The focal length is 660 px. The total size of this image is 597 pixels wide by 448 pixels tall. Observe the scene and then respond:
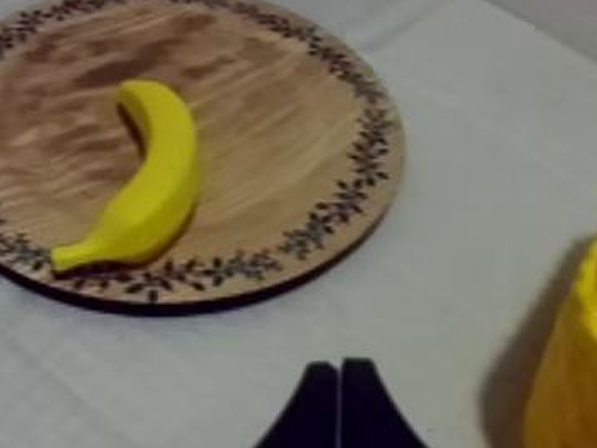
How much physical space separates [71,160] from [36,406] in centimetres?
15.0

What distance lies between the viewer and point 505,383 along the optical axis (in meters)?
0.31

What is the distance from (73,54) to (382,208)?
0.24m

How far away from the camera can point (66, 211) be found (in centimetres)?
32.6

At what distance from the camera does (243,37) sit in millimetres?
464

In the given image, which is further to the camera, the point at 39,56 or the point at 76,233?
the point at 39,56

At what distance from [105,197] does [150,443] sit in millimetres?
139

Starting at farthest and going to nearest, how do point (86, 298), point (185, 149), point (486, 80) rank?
point (486, 80)
point (185, 149)
point (86, 298)

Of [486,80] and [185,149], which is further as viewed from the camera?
[486,80]

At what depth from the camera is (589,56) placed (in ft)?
1.87

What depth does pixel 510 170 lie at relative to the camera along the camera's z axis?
16.70 inches

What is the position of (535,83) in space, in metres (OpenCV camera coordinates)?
(0.197, -0.119, 0.513)

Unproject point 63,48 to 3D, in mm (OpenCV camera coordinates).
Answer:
(-165, -121, 421)

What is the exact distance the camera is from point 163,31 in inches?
17.88

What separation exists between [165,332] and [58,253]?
0.204ft

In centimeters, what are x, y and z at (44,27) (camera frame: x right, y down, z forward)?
(-18.3, -13.9, 42.7)

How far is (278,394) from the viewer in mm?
285

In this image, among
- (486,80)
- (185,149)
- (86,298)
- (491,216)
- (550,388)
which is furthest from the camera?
(486,80)

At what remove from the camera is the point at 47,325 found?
28.4 centimetres

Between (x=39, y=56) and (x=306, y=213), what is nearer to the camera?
(x=306, y=213)

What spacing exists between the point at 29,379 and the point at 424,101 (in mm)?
324

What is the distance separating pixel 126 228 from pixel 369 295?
0.13 metres

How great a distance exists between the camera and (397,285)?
0.34m
